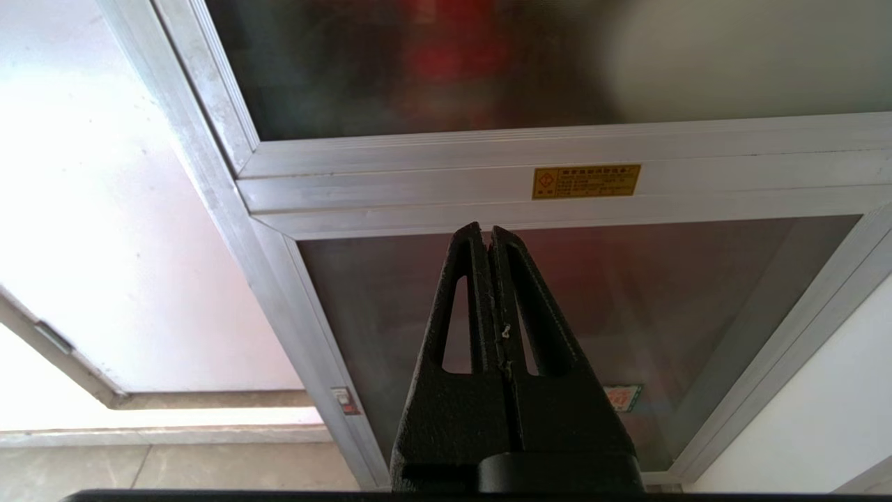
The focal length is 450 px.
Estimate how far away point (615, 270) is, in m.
0.47
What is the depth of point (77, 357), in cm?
99.8
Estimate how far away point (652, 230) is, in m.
0.43
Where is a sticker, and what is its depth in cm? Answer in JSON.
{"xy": [589, 180], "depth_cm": 39.0}
